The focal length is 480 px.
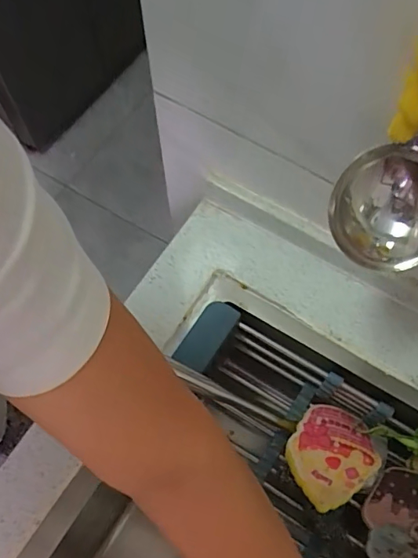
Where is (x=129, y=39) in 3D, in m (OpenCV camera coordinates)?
(-0.071, -0.211, 0.483)

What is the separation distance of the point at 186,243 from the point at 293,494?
1.006ft

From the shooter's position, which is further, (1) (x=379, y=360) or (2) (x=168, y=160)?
(2) (x=168, y=160)

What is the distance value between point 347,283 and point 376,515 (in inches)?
10.02

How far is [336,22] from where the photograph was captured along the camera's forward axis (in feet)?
1.185

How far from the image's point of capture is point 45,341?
0.204 meters

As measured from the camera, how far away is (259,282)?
1.755 feet

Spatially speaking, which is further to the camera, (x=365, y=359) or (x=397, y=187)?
(x=365, y=359)

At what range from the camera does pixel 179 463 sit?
26.4cm

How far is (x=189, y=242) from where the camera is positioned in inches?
22.23

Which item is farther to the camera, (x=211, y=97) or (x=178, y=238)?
(x=178, y=238)

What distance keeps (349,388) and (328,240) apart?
161 mm

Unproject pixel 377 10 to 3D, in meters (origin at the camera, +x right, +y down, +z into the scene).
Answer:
(0.102, -0.157, 0.314)

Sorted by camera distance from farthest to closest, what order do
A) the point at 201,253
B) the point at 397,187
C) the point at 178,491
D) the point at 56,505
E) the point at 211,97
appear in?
the point at 201,253
the point at 211,97
the point at 56,505
the point at 397,187
the point at 178,491

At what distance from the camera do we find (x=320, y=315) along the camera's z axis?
1.699ft

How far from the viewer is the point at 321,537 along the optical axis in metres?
0.446

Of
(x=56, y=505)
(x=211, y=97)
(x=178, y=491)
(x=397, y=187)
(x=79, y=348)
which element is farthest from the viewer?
(x=211, y=97)

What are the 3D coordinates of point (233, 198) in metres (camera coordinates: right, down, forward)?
(0.029, -0.085, 0.557)

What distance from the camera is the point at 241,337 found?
1.816 feet

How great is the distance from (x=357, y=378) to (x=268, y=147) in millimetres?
247

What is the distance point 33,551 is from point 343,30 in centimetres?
49.6

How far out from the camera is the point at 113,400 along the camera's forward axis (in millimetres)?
244

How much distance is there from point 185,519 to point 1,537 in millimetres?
241
